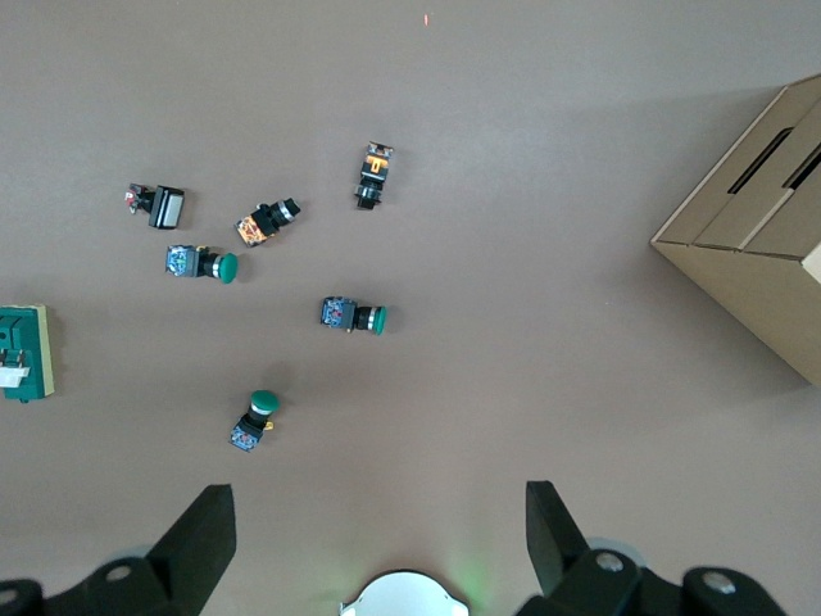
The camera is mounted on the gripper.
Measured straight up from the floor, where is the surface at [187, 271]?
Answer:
Around 0.030 m
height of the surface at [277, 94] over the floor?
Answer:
Around 0.000 m
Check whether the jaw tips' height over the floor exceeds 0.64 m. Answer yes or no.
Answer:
No
